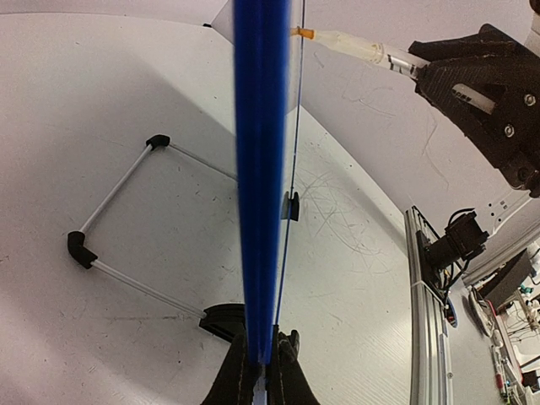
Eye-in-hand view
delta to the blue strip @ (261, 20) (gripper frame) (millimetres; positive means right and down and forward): (0, -93, -27)
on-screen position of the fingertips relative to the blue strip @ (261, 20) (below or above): below
